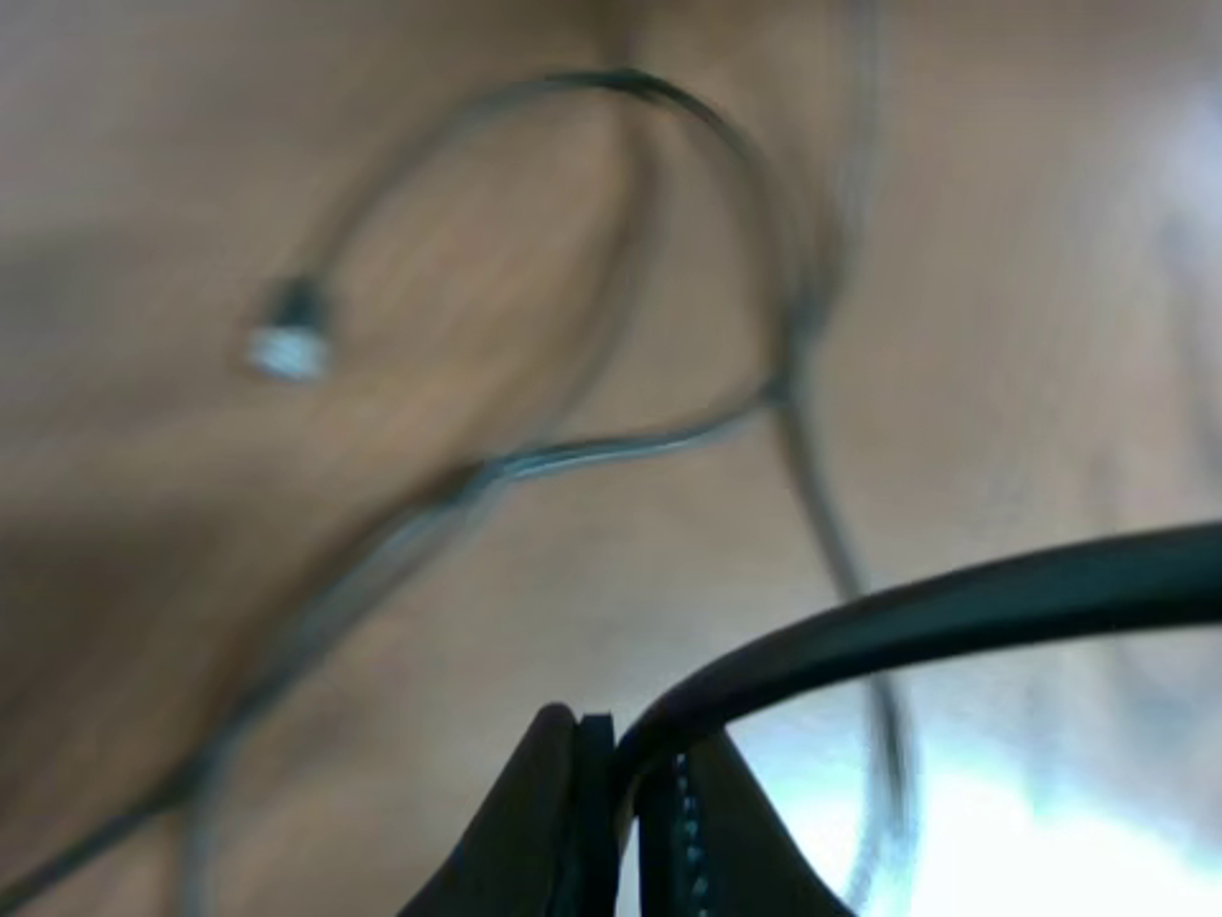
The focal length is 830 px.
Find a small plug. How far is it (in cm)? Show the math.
Location: (288, 345)
Edges: (255, 329), (327, 329)
Apparent span = 327 − 255 = 72 px
True span ≈ 2.1 cm
Depth = focal length × true span / apparent span = 830 × 2.1 / 72 = 24.2 cm
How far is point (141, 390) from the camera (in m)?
0.237
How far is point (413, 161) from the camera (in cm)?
27.1
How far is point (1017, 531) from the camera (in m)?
0.271
